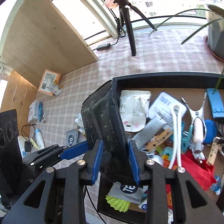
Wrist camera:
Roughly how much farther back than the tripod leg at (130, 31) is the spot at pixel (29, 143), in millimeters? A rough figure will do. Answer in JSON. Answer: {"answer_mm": 286}
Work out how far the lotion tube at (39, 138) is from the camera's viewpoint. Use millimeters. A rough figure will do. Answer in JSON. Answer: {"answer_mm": 423}
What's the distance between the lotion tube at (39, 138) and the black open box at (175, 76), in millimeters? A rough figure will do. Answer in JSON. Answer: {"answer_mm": 576}
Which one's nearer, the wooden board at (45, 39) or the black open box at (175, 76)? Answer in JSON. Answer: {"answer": "black open box"}
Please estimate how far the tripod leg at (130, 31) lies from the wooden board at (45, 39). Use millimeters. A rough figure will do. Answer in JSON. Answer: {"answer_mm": 302}
